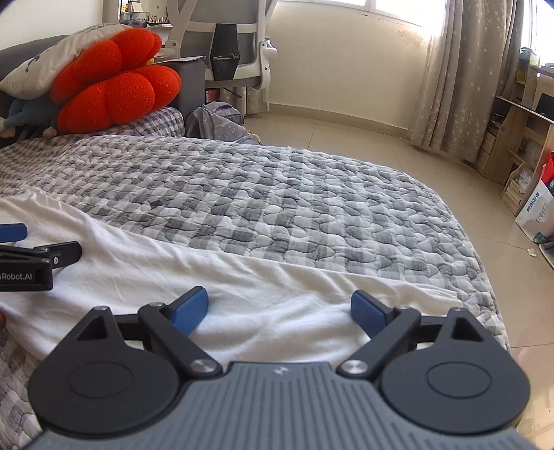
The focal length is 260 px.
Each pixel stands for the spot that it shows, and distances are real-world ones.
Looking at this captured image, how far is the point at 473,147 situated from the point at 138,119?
228.4 cm

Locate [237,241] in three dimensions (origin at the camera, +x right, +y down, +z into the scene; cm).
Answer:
(-3.3, 1.0, 20.4)

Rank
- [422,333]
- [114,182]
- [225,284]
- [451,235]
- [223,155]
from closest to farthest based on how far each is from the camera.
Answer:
1. [422,333]
2. [225,284]
3. [451,235]
4. [114,182]
5. [223,155]

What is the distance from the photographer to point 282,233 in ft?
0.711

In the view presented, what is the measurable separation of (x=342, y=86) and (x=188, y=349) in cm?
224.2

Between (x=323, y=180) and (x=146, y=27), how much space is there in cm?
136.9

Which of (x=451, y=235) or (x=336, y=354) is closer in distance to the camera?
(x=336, y=354)

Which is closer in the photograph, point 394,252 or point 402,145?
point 394,252

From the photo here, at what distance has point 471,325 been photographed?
0.218 feet

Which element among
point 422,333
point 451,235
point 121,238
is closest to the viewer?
point 422,333

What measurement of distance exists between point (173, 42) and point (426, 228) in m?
1.103

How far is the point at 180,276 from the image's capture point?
0.162 metres

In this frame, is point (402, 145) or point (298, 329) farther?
point (402, 145)

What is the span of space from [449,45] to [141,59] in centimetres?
196.5

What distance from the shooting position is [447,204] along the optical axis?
114.9 centimetres

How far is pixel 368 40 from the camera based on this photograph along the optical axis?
1.568 m

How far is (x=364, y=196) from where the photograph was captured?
28.2 cm

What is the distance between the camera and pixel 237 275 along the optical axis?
16.8cm

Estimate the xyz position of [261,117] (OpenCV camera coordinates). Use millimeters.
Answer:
(-136, -911, 1953)

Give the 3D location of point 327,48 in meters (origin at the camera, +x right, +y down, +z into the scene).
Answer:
(0.399, -1.472, 1.695)

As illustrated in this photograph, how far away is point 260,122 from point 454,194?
1457mm

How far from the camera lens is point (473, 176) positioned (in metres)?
1.573

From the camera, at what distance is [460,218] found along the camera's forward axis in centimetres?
105.4
